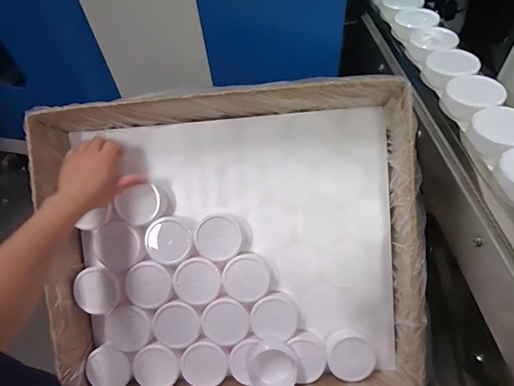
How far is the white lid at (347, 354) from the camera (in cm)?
53.1
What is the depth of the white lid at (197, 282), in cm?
52.5
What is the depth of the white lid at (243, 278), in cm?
53.2
